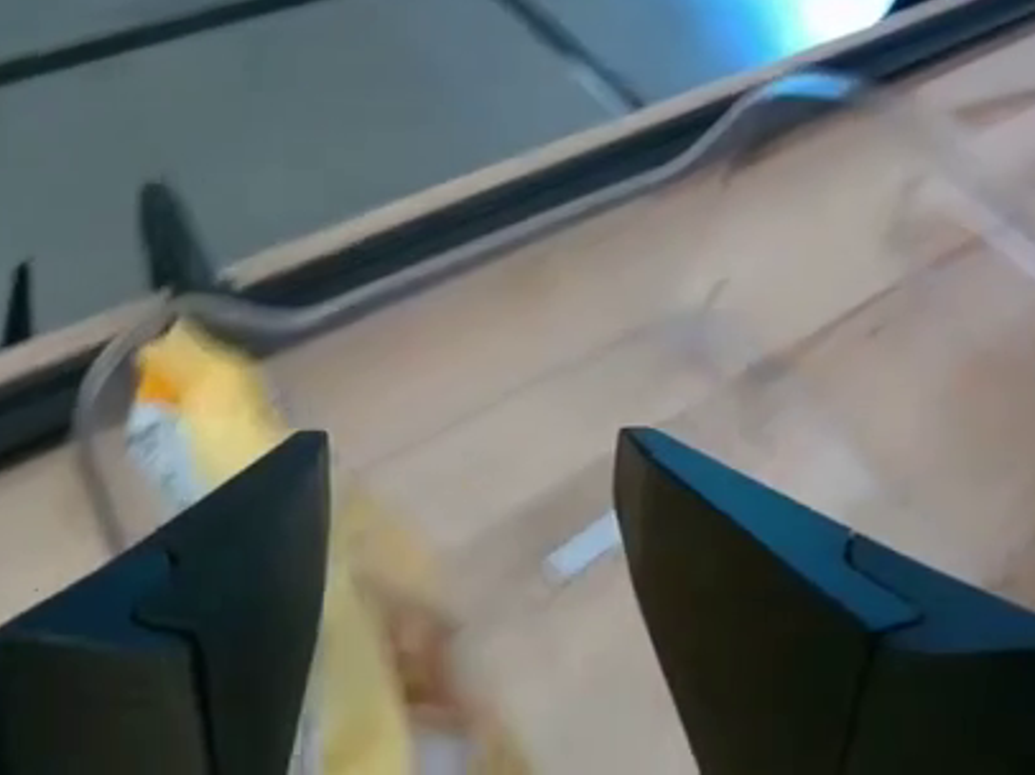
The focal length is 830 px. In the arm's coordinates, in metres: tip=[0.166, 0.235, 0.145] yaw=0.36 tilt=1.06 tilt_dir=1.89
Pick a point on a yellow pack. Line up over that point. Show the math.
Yellow pack: at (205, 404)
Spot straight below the gripper: (404, 763)
Offset right in the image ≈ -0.049 m
Offset up in the image ≈ 0.041 m
Image right, in the arm's axes = (cos(yaw), sin(yaw)) = (cos(0.36), sin(0.36)) = (0.936, 0.352)
Image up, in the arm's axes = (-sin(yaw), cos(yaw)) = (-0.352, 0.936)
Move = offset right · image right + offset up · image up = -0.049 · (0.936, 0.352) + 0.041 · (-0.352, 0.936) = (-0.060, 0.021) m
Goal = tip + move = (0.166, 0.235) + (-0.060, 0.021) = (0.106, 0.256) m
Distance to move = √((-0.060)² + 0.021²) = 0.064 m
Lined up before moving (within 0.02 m)? 0.064 ≥ 0.02, so no
